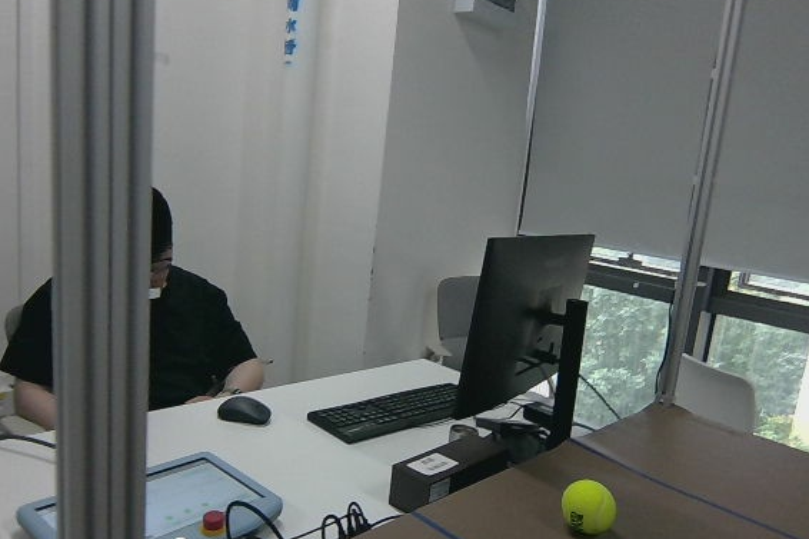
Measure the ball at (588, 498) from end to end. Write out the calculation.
Real size: about 6.8 cm
Endpoints: (588, 479), (588, 533)
Size in pixels = 533 - 479 = 54 px
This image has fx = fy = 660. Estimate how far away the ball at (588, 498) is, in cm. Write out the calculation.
Distance = focal length * real size / size in pixels = 660 * 6.8 / 54 = 83.1 cm
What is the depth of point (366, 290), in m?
2.483
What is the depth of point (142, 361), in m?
0.521
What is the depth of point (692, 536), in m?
0.895
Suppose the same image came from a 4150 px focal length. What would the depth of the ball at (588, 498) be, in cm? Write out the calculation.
Distance = focal length * real size / size in pixels = 4150 * 6.8 / 54 = 522.6 cm
